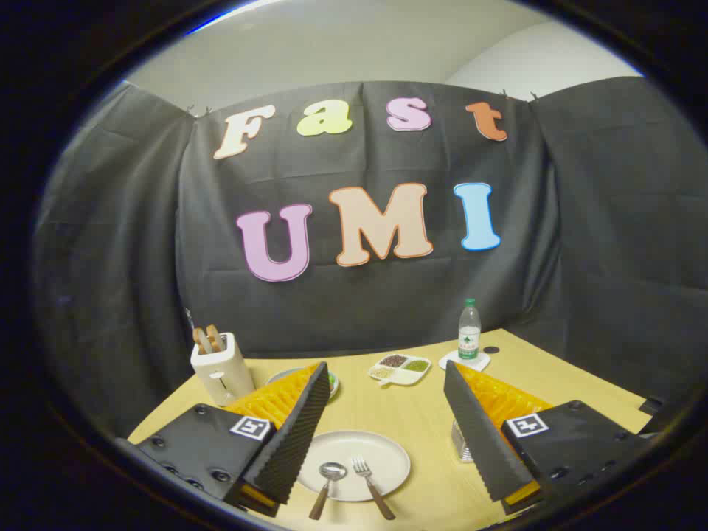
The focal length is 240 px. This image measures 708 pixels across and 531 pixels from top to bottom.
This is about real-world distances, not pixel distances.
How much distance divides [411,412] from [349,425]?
14.1 cm

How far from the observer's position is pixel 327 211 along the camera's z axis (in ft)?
2.86

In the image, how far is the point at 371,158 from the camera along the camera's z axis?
0.85 meters

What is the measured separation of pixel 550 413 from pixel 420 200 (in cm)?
89.4

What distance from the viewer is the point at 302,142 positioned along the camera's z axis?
2.810ft

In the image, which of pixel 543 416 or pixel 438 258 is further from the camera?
pixel 438 258

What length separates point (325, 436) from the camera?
1.134ft

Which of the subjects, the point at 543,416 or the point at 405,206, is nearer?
the point at 543,416

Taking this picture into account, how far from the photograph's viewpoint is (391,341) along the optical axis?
89.4cm

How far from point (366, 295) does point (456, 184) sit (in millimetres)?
610

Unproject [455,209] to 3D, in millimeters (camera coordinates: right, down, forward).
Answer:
(384, -252, 853)

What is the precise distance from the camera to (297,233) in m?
0.88

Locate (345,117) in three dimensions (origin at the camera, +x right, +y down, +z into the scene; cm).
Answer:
(-6.4, -71.0, 83.7)

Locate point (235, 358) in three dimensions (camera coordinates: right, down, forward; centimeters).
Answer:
(-30.2, 25.5, 50.6)

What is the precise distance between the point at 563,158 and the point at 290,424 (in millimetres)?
1274

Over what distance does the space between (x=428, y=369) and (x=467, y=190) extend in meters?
0.77

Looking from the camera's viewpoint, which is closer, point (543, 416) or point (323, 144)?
point (543, 416)

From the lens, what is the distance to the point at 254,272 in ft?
2.97

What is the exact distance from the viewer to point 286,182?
871 millimetres

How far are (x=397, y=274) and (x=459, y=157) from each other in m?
0.61

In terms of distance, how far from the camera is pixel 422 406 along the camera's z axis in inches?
17.62
